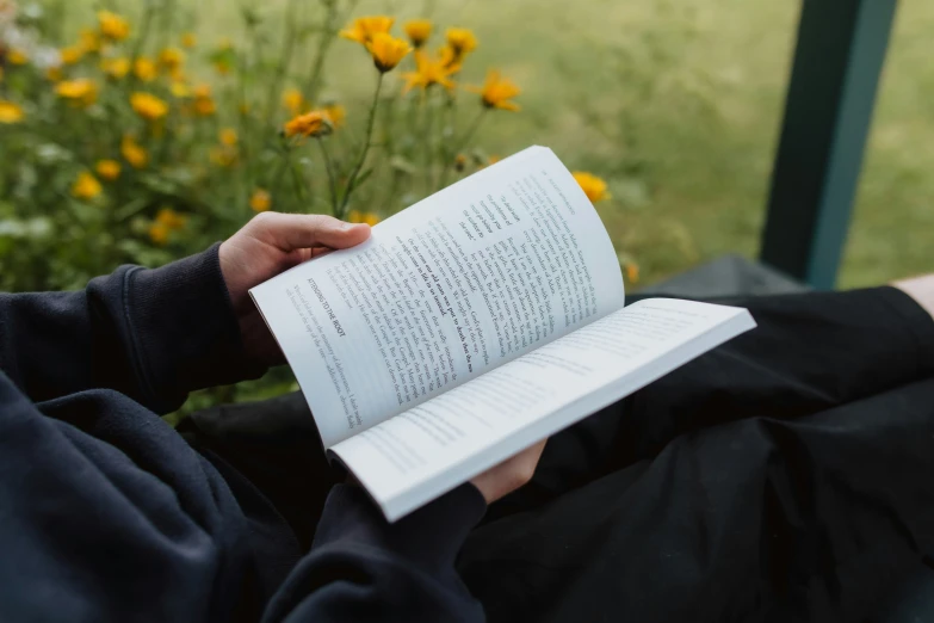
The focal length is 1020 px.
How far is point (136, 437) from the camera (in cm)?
51.0
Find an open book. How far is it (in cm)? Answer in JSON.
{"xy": [472, 329], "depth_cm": 52.8}
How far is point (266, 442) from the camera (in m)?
0.601
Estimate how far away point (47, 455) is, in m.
0.468
